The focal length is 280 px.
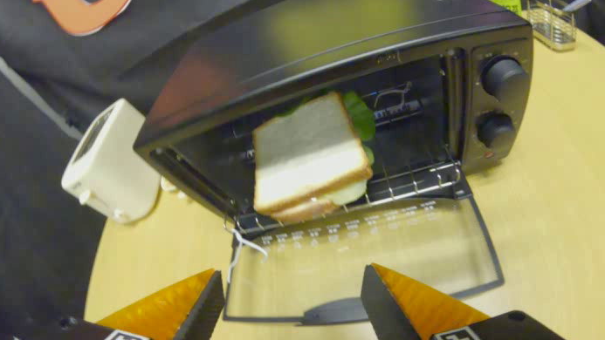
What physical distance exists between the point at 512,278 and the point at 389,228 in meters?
0.149

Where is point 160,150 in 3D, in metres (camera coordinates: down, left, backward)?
(-0.018, 0.116, -0.208)

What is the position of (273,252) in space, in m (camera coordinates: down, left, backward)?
(0.104, 0.031, -0.296)

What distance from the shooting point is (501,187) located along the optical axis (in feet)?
0.842

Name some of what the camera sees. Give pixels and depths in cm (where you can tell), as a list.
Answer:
- round wooden table (599, 193)
- wire rack (415, 183)
- small clear holder (552, 21)
- black toaster oven (336, 32): 18.6 cm
- white toaster (110, 163): 35.0 cm
- door handle (336, 313): 22.8 cm

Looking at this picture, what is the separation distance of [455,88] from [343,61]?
0.089m

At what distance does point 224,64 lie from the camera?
0.736 feet

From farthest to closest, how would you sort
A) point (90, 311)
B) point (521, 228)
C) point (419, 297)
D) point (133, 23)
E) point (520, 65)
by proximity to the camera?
point (133, 23) > point (90, 311) > point (521, 228) > point (520, 65) > point (419, 297)

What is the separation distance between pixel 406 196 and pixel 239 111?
16.9cm

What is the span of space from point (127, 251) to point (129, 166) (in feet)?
0.518

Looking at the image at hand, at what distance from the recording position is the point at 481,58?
0.148 m

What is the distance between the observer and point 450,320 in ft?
0.268

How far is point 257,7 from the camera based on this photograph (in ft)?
1.612

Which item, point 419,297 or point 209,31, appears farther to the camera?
point 209,31

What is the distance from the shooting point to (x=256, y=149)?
27.2cm

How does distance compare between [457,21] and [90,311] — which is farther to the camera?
[90,311]

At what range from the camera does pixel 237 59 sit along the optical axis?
220 millimetres

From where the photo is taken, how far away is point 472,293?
7.82 inches
